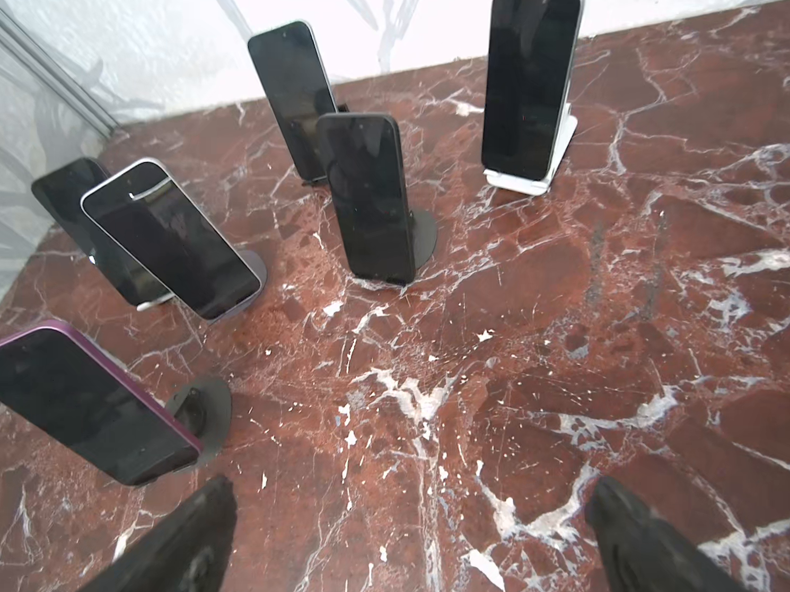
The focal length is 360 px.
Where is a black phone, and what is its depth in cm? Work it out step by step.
Location: (362, 154)
Opposite edges: (355, 113), (380, 279)
Size in the image = sqrt((380 - 355)^2 + (279 - 113)^2) = 168 px
True size ≈ 14.4 cm
Distance from the camera = focal length * true size / size in the image = 360 * 14.4 / 168 = 30.9 cm
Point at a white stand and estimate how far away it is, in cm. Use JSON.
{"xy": [535, 187], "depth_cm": 36.7}
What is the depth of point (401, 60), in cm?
56.3
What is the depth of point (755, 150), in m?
0.335
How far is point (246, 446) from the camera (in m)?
0.328
